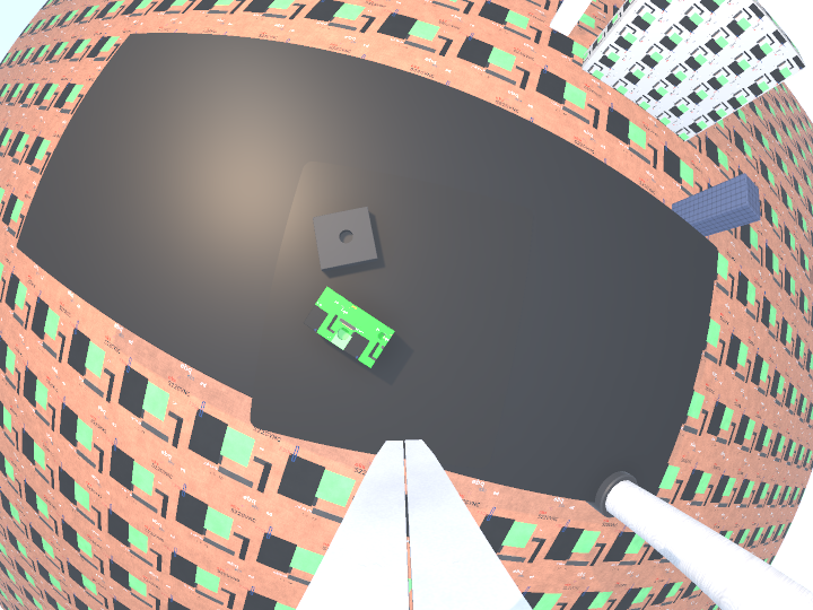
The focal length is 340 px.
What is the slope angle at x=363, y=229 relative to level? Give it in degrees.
Approximately 0 degrees.
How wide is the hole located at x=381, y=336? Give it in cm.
Approximately 1.0 cm.
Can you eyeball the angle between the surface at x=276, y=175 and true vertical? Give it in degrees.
Approximately 90 degrees.
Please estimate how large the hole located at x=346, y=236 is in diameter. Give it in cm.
Approximately 1.9 cm.
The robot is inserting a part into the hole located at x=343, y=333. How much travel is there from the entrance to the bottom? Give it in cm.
Approximately 1.1 cm.
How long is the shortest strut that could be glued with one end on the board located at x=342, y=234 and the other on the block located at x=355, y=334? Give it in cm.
Approximately 2.8 cm.
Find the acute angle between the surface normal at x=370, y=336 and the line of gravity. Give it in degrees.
Approximately 1 degree.
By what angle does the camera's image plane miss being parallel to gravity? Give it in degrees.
Approximately 84 degrees.
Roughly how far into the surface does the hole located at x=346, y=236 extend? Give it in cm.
Approximately 1.0 cm.
